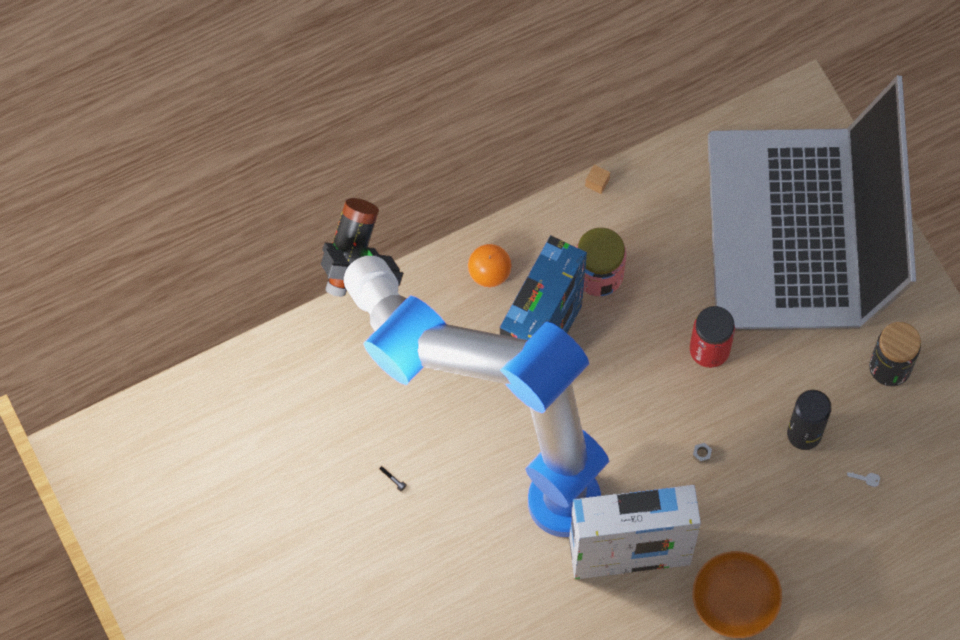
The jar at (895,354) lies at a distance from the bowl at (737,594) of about 42 cm.
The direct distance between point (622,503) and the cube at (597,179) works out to 61 cm.
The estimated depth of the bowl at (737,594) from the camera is 437 cm.
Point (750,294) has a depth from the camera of 453 cm.
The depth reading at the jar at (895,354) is 438 cm.
